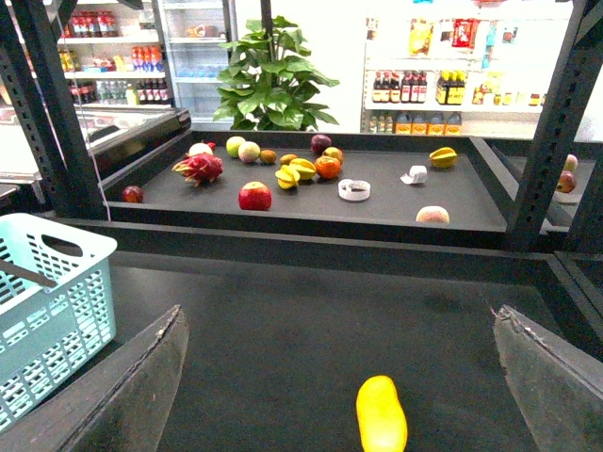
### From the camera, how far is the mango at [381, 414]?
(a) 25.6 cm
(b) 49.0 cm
b

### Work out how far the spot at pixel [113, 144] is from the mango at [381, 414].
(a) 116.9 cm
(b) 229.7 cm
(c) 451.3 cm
a

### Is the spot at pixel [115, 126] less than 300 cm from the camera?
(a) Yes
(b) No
a

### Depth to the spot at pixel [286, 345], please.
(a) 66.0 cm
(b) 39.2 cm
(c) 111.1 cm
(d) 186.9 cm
a

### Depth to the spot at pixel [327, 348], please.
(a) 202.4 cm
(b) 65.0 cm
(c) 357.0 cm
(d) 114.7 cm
b

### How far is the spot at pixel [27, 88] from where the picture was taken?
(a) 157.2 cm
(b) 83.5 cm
b

